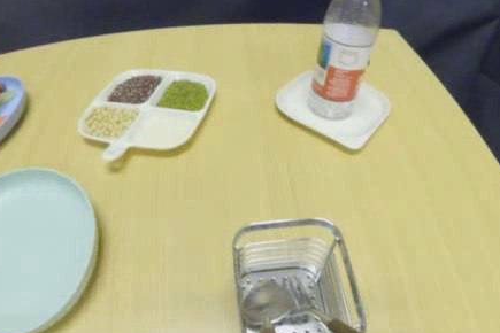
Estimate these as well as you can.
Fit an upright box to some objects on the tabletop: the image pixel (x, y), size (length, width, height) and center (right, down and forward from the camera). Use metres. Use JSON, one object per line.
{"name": "white divided dish", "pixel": [154, 128], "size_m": [0.183, 0.163, 0.018], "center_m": [-0.132, -0.086, 0.472]}

